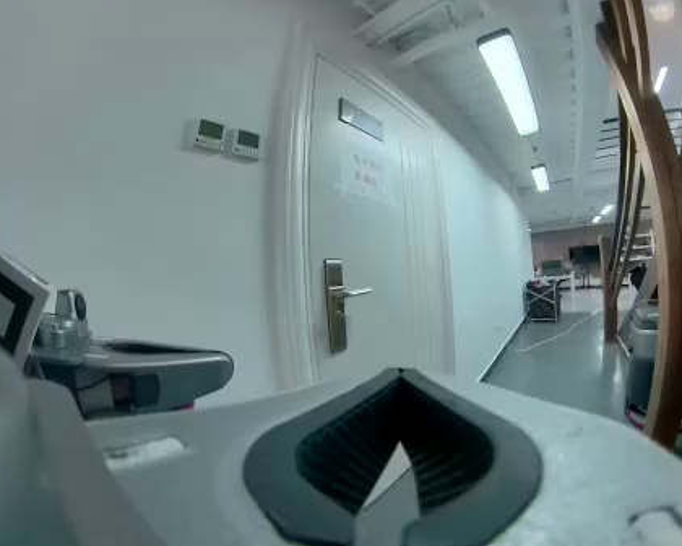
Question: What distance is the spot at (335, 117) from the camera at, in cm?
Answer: It's roughly 87.1 cm from the lens.

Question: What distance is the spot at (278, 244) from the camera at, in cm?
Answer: It's roughly 73.0 cm from the lens.

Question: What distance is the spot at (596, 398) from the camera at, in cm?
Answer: It's roughly 107.3 cm from the lens.

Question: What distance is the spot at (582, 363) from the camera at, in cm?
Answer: It's roughly 157.3 cm from the lens.

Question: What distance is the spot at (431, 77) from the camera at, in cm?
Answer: It's roughly 138.8 cm from the lens.

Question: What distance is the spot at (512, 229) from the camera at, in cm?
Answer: It's roughly 280.0 cm from the lens.

